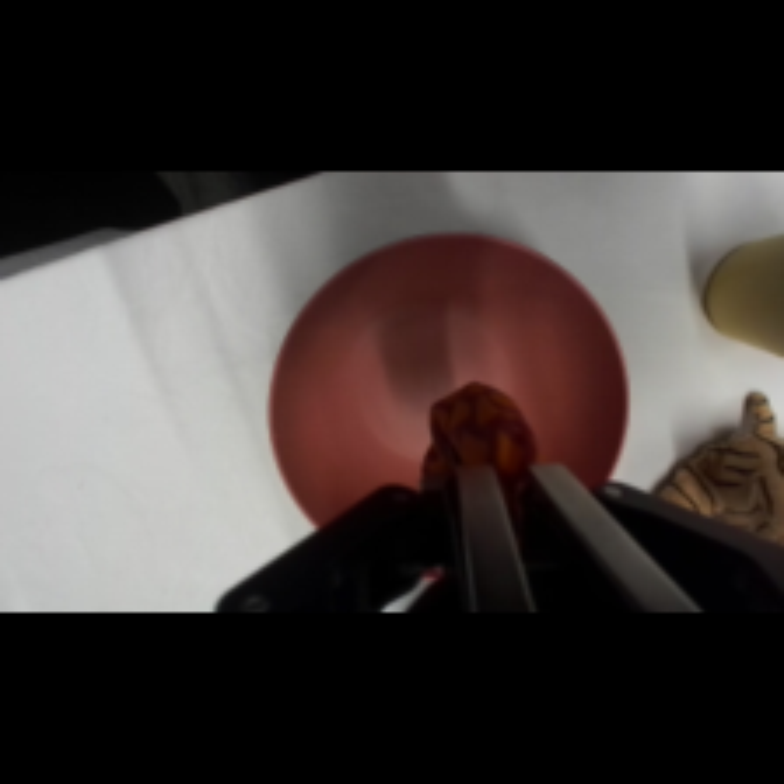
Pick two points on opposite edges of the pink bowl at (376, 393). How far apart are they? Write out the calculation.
Real span ≈ 16.6 cm
Opposite edges: (272, 395), (618, 345)
Span in the image = sqrt((618 - 272)^2 + (395 - 345)^2) = 350 px
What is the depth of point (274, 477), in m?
0.278
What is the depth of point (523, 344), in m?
0.246
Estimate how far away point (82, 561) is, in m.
0.293
